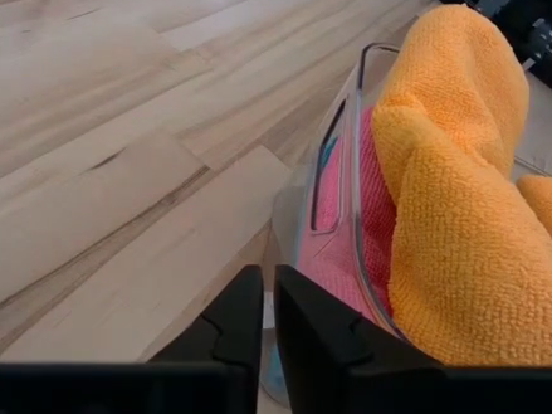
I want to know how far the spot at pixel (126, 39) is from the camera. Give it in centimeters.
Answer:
28.8
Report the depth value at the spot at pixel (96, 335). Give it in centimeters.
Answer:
17.5
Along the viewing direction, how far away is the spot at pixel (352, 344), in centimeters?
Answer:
6.5
